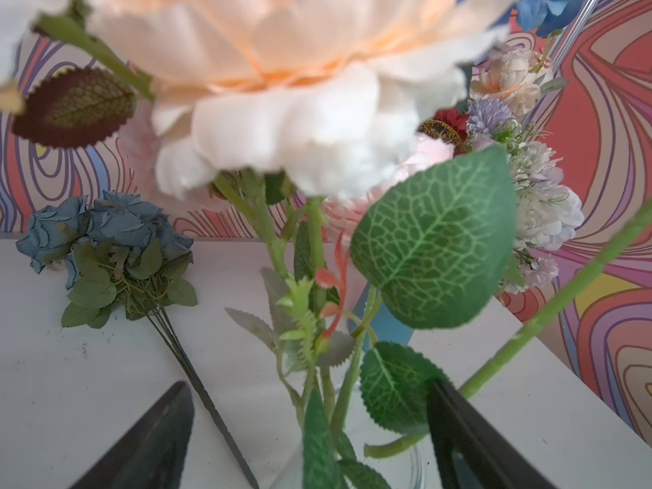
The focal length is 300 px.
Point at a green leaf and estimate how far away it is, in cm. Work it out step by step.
Position in the image: (432, 238)
Edges: (416, 173), (471, 319)
Size in pixels = sqrt((471 - 416)**2 + (319 - 173)**2) = 156 px
True size ~ 3.6 cm
Depth = focal length * true size / size in pixels = 300 * 3.6 / 156 = 6.9 cm
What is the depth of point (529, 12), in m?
0.228
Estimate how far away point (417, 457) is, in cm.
37.0
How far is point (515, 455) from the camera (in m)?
0.065
